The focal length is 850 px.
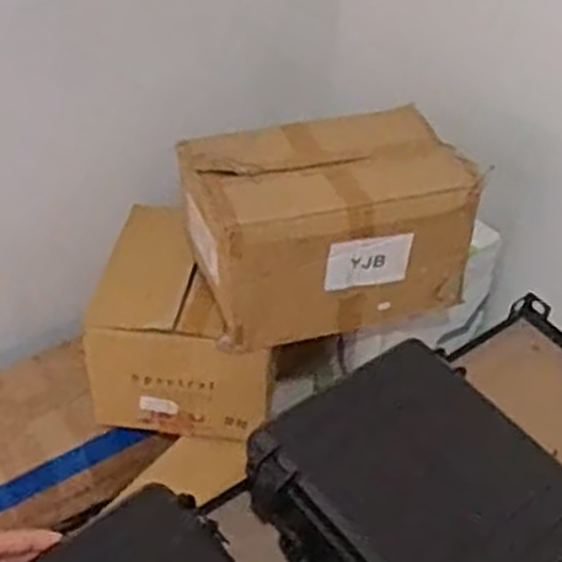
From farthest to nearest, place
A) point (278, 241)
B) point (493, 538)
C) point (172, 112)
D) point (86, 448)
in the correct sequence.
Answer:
1. point (172, 112)
2. point (86, 448)
3. point (278, 241)
4. point (493, 538)

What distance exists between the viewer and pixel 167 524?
2.172ft

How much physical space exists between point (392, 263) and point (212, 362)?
1.192 feet

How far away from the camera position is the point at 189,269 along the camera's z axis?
1.554m

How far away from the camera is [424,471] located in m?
0.710

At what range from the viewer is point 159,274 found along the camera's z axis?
157.8 centimetres

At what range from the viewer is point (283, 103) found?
195.4 centimetres

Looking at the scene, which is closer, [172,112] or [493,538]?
[493,538]

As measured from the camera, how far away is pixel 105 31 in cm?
170.5

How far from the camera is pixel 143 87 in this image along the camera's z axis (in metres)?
1.817

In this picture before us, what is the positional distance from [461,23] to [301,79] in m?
0.372

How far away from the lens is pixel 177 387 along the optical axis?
152.9 centimetres

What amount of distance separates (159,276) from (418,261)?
1.581 ft

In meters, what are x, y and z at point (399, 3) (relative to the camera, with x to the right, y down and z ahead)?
(0.251, -0.583, 1.808)

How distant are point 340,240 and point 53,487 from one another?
0.715 metres

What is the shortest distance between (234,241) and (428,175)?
0.341 metres

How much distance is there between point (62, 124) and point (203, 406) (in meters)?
0.657

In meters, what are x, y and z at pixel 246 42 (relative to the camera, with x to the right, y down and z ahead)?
(-0.071, -0.510, 1.866)

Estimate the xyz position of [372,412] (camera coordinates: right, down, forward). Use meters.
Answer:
(0.082, 0.118, 0.749)

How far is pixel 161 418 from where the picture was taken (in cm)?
159.7

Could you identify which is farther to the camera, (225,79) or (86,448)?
(225,79)

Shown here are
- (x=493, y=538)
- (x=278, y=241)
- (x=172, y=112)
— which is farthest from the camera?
(x=172, y=112)

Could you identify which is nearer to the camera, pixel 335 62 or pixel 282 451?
pixel 282 451
